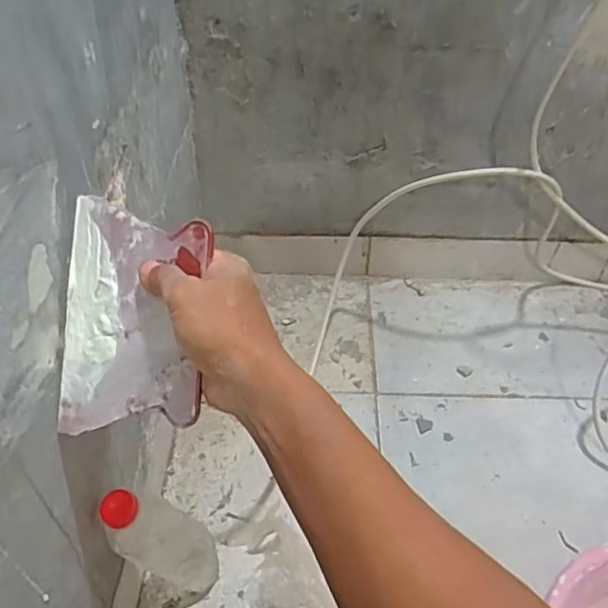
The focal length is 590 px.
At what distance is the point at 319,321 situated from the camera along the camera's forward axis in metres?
0.966

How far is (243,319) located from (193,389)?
0.073 metres

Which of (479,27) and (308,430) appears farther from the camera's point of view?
(479,27)

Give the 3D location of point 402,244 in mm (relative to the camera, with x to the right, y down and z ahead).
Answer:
(167, -100, 989)

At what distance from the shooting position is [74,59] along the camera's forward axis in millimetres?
444

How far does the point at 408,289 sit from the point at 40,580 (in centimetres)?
73.4

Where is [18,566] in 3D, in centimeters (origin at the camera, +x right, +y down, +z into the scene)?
(-18.7, 17.2, 38.4)

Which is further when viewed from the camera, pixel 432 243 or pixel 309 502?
pixel 432 243

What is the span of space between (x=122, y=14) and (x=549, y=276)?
2.635ft

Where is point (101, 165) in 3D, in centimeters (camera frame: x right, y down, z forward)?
(-17.5, -12.0, 50.7)

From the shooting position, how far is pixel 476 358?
91.0 centimetres

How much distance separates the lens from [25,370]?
15.24 inches

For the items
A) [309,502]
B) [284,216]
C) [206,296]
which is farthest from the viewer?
[284,216]

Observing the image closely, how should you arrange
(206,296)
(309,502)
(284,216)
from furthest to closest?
(284,216) > (206,296) > (309,502)

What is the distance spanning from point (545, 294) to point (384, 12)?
552mm

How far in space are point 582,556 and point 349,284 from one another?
57.3 centimetres

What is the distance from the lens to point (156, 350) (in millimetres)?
398

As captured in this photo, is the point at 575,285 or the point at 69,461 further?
the point at 575,285

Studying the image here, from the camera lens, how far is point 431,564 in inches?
10.85

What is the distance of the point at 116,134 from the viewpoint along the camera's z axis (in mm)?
542

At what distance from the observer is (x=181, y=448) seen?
797 mm

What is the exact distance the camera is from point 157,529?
0.553 m

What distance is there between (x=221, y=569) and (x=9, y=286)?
45.8 cm
